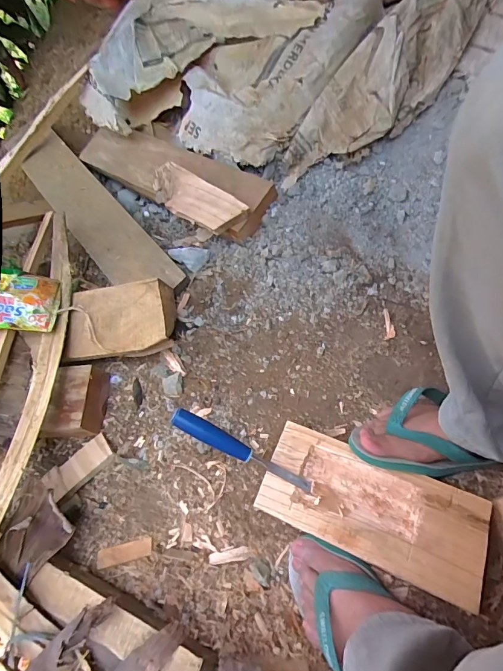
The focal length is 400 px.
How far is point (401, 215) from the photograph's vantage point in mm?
731

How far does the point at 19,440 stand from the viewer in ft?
1.966

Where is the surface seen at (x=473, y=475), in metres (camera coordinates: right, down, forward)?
(0.290, 0.183, 0.526)

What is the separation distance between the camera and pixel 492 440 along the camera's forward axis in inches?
17.18

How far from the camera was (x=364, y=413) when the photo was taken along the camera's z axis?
0.592 m

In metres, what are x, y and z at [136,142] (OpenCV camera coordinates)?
(-0.254, -0.425, 0.868)

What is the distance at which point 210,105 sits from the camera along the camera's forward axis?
80.7 centimetres

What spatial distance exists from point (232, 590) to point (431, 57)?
0.898 meters

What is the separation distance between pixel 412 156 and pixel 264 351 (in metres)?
0.454

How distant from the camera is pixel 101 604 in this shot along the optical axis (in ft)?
1.498

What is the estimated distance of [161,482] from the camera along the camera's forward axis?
0.608m

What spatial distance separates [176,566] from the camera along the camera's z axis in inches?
21.01

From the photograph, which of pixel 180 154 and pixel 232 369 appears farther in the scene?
pixel 180 154

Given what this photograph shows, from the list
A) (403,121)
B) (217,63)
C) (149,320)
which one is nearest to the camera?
(149,320)

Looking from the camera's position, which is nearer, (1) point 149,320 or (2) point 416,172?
(1) point 149,320

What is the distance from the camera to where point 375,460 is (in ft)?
1.599

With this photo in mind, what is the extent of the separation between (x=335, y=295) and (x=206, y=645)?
0.516 metres

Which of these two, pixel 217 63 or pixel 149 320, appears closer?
pixel 149 320

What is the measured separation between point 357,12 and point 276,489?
835 mm

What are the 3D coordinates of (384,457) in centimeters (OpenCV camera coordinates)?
(16.2, 14.8, 48.6)

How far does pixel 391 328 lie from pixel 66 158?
0.797 metres

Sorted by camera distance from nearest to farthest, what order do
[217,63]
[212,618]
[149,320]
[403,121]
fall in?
[212,618] < [149,320] < [403,121] < [217,63]

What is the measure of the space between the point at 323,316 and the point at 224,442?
28.6cm
